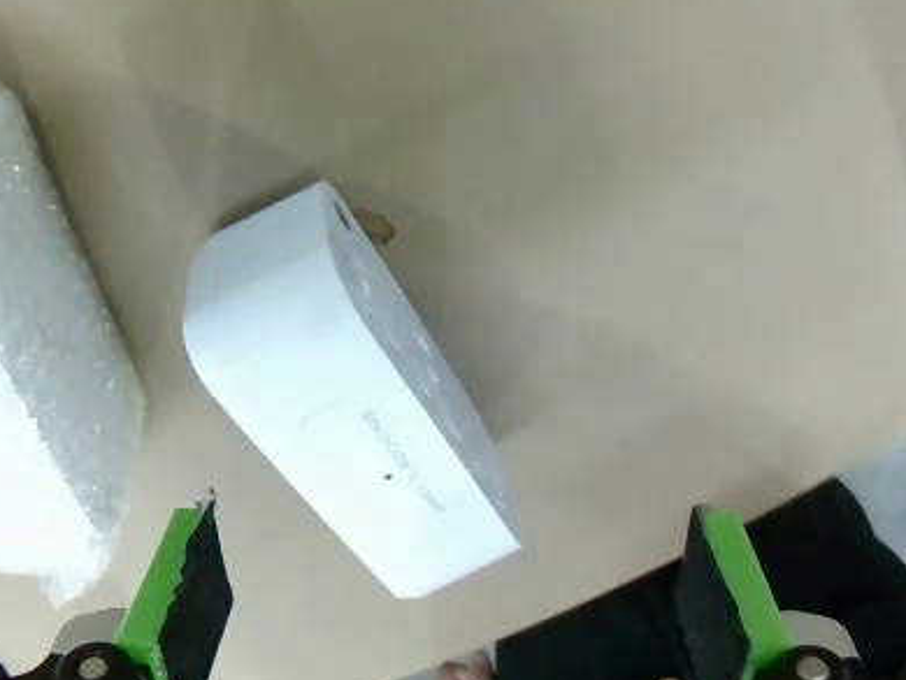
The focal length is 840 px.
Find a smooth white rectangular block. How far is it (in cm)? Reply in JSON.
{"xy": [307, 342], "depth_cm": 21.3}
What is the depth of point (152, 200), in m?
0.264
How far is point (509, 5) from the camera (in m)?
0.241
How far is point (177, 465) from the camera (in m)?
0.326
